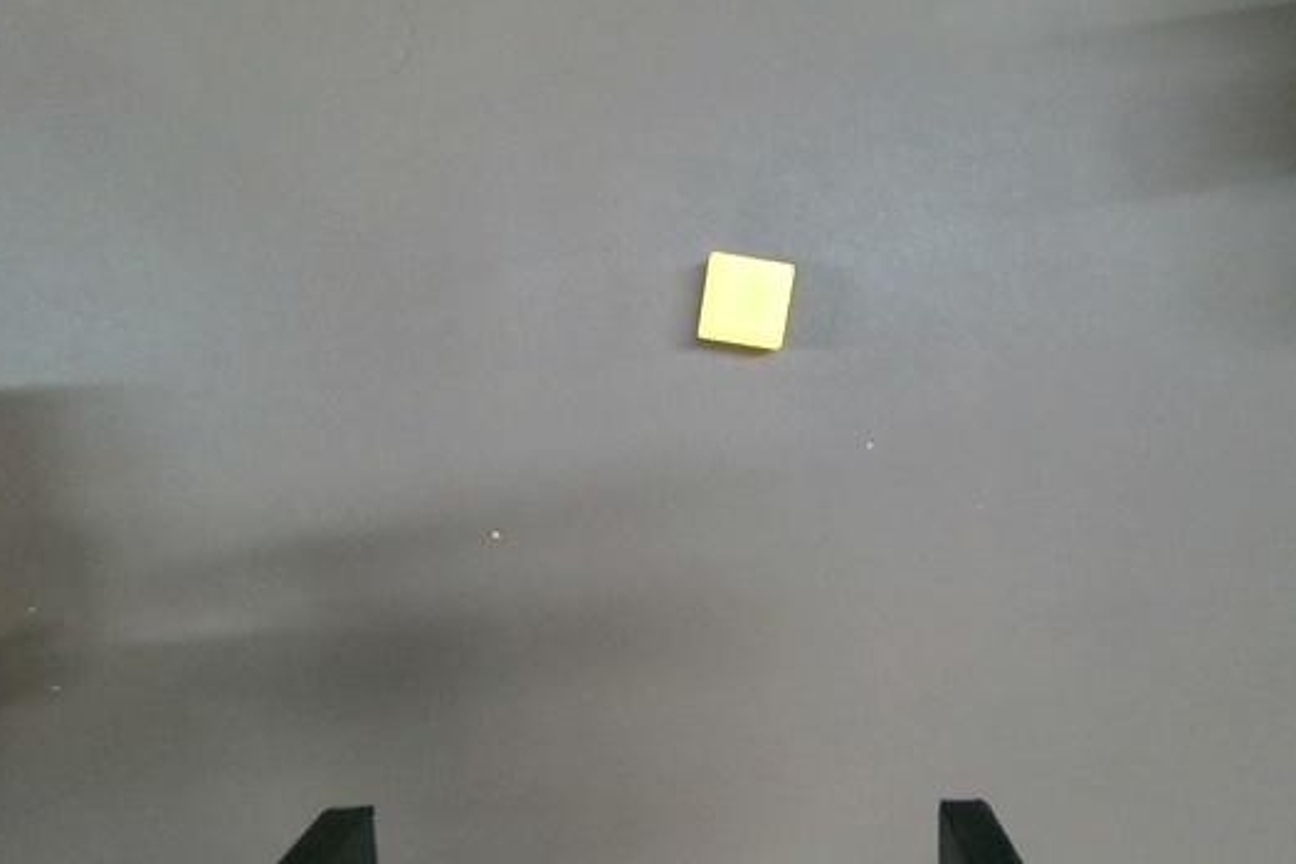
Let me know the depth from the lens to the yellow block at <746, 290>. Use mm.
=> 540 millimetres.
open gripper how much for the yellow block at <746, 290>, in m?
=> Something like 0.048 metres.
